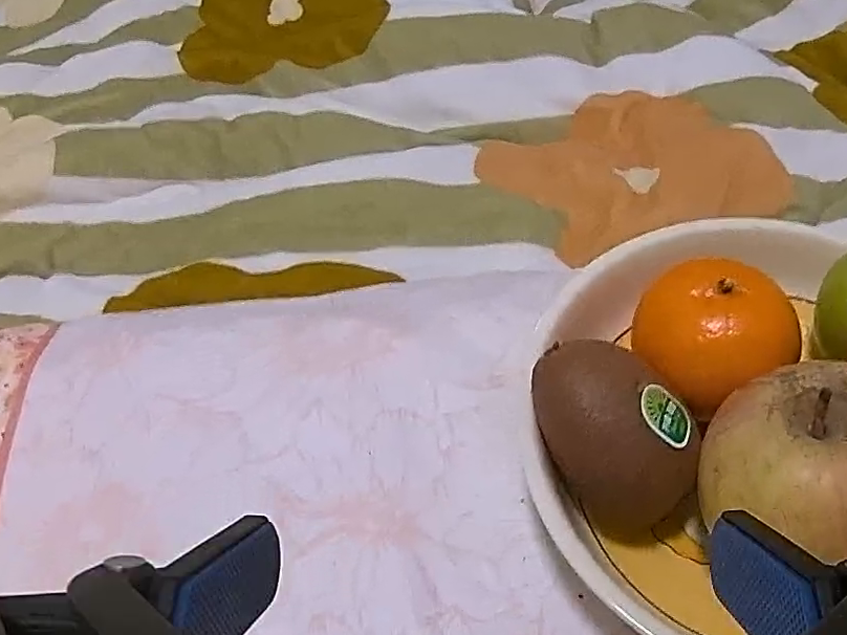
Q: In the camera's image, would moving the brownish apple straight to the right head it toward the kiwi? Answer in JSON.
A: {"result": "no"}
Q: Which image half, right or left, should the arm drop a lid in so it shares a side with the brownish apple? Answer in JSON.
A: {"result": "right"}
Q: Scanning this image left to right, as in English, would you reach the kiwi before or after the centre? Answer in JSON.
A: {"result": "after"}
